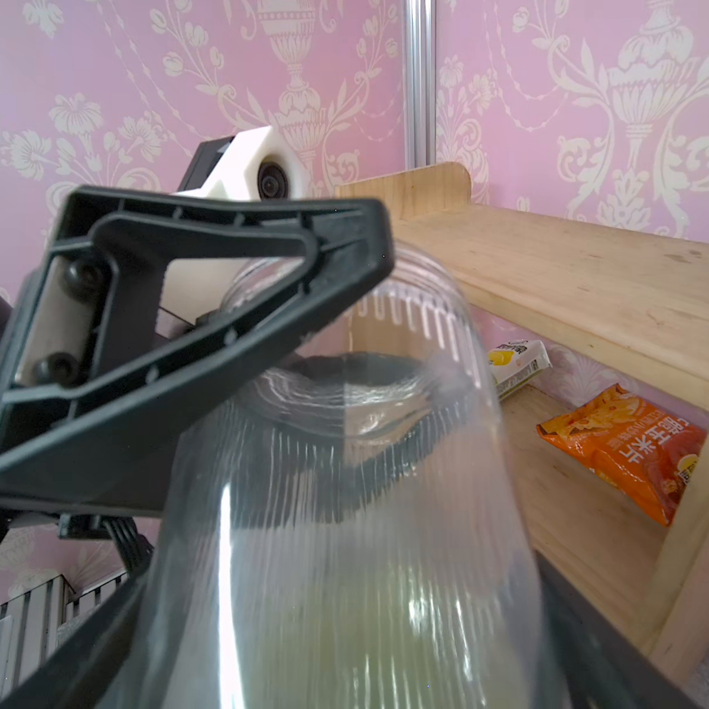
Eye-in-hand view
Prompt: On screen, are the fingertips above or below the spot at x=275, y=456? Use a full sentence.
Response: In the picture, the fingertips are below the spot at x=275, y=456.

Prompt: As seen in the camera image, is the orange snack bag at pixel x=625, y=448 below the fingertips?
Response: No.

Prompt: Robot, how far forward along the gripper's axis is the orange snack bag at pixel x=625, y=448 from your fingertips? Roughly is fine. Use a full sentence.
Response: To be level with the orange snack bag at pixel x=625, y=448, the gripper must still advance 23 centimetres.

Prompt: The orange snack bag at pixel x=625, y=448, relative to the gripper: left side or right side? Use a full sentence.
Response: To line up with the orange snack bag at pixel x=625, y=448, the gripper must shift right.

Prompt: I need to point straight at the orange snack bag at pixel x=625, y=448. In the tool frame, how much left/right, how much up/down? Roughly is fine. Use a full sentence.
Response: It's 27 centimetres to the right and 16 centimetres down in the gripper's frame.

